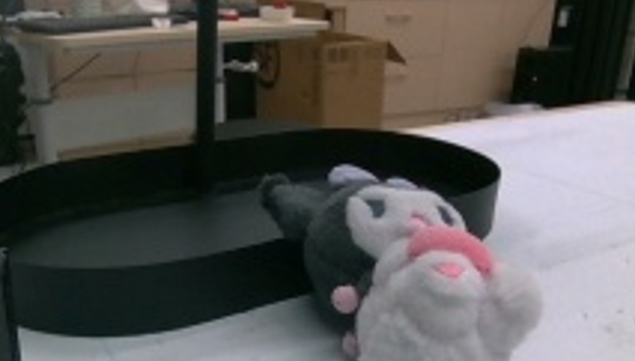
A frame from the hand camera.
Distance, point <511, 4> to point <299, 28> in inches? Answer: 69.6
Distance, point <198, 186> to point <129, 275> in inches? Answer: 6.8
Distance, point <186, 192> to point <108, 296> in inches? Answer: 6.7
How far off is point <108, 296> from whoever took this picture in inches? Answer: 9.4
Which is farther from the spot the photo was taken from, point <147, 186> or point <511, 4>? Answer: point <511, 4>
